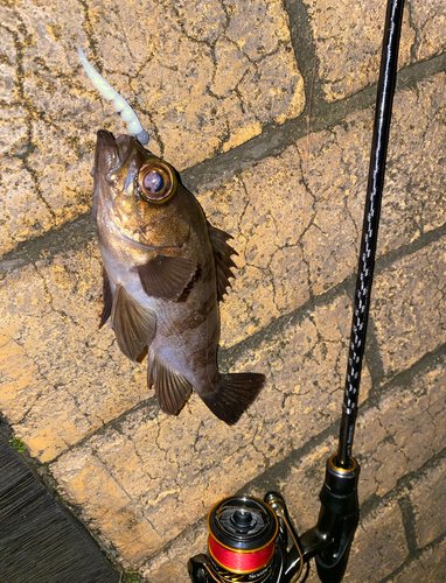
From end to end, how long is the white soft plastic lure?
About 64mm.
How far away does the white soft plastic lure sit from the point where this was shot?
About 445mm.
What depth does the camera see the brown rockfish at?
About 422mm.
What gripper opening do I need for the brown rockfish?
About 72mm.
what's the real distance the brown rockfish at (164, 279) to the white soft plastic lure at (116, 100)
About 104mm.
